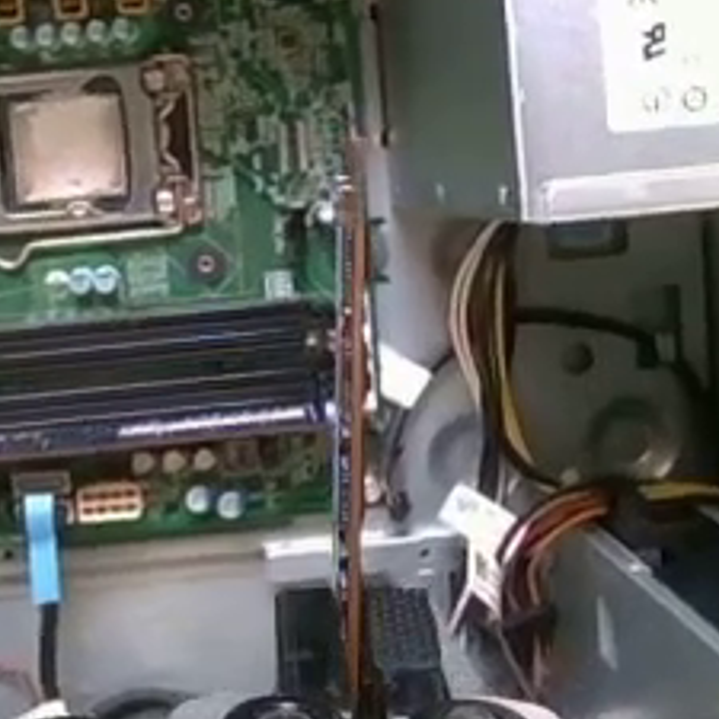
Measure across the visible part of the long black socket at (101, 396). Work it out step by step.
True span ≈ 3.9 cm
Edge pixels: (95, 322), (107, 450)
Apparent span = √((107 - 95)² + (450 - 322)²) = 129 px
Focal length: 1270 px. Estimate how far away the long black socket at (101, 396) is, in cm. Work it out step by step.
Depth = focal length × true span / apparent span = 1270 × 3.9 / 129 = 38.4 cm
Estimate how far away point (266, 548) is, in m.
0.398
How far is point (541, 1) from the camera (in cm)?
23.9
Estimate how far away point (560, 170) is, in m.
0.241
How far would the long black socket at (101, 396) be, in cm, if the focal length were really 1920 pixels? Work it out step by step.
Depth = focal length × true span / apparent span = 1920 × 3.9 / 129 = 58.0 cm
